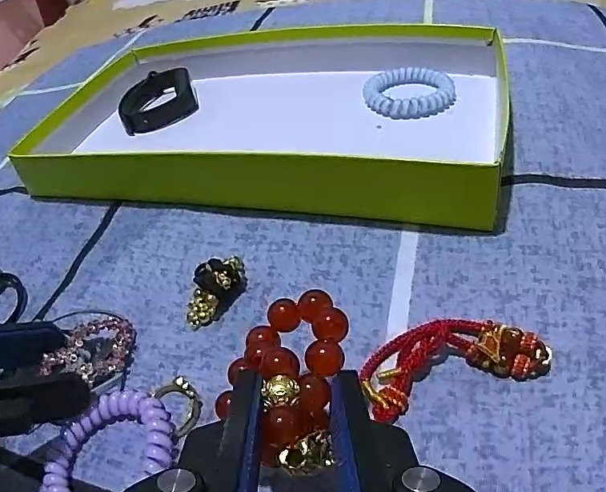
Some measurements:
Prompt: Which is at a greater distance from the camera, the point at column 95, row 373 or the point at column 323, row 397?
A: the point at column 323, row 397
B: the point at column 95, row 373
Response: B

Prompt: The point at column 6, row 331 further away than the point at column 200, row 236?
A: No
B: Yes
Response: A

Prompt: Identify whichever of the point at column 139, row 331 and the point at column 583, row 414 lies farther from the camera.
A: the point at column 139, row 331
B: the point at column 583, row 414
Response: A

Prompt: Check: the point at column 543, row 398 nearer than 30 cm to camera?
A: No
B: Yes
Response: B

